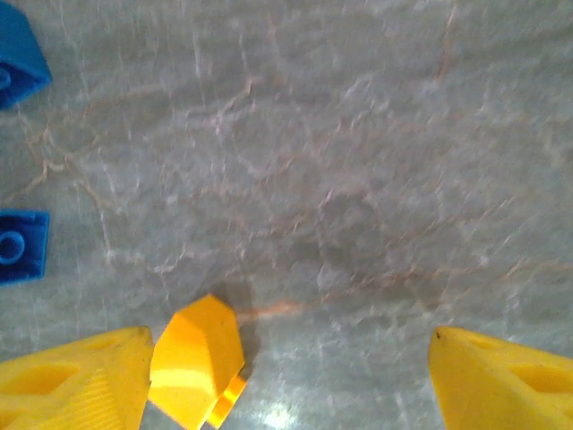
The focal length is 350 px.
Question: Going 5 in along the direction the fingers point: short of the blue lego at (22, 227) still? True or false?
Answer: False.

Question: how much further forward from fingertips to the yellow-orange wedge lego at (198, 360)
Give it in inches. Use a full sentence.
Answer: Only counting the approach direction, the yellow-orange wedge lego at (198, 360) is forward of the fingertip plane by 0.6 in.

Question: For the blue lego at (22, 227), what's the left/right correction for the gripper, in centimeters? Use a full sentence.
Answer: The arm's lateral step to align the jaws with the blue lego at (22, 227) is 12.3 cm left.

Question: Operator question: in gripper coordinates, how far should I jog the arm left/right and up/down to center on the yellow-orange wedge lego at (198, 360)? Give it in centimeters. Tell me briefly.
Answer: The gripper should go 3.1 cm left and 2.4 cm down.

